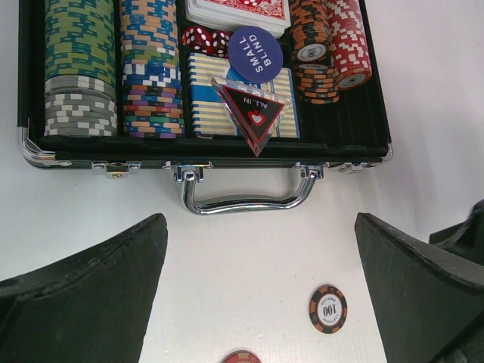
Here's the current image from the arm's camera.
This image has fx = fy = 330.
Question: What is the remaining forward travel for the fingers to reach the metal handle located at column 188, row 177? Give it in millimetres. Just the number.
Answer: 64

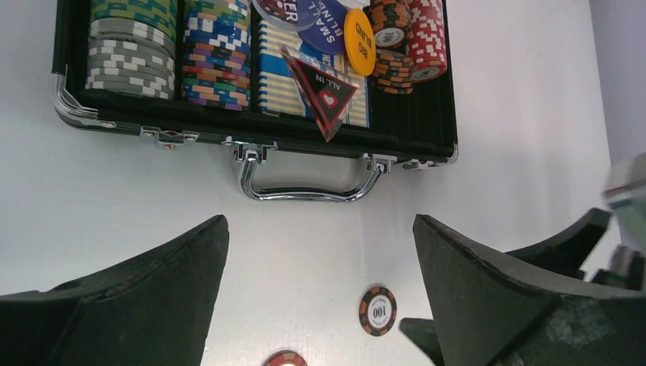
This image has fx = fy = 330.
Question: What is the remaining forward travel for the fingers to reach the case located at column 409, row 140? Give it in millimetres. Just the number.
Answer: 130

